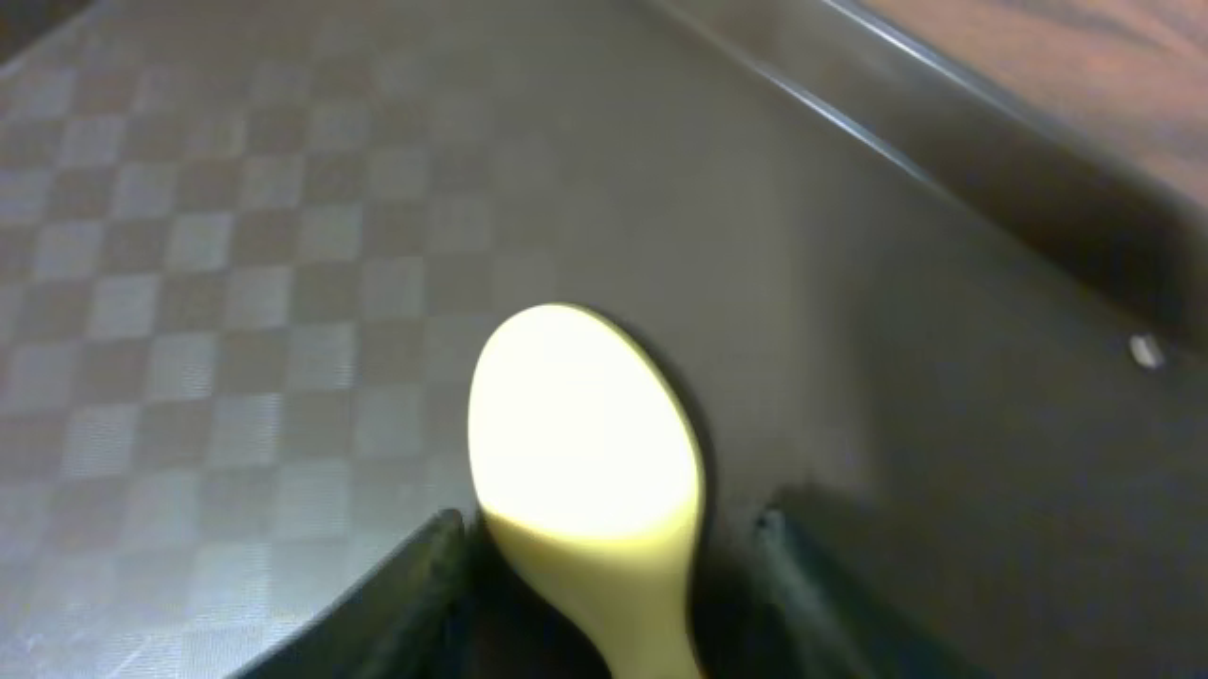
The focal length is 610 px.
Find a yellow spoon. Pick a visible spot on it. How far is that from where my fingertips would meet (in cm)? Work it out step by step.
Where the fingertips would meet: at (596, 561), depth ≈ 9.5 cm
Yellow spoon: at (586, 453), depth ≈ 9.9 cm
Ahead = object depth - fingertip depth = 9.9 - 9.5 = 0.4 cm
Right of the fingertips ≈ -0.2 cm
Down from the fingertips ≈ -1.6 cm
Total distance = sqrt(ahead^2 + right^2 + down^2) = sqrt(0.4^2 + (-0.2)^2 + (-1.6)^2) = 1.7 cm
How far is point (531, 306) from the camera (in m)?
0.115
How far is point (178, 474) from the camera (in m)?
0.105
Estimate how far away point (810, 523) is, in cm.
10.3
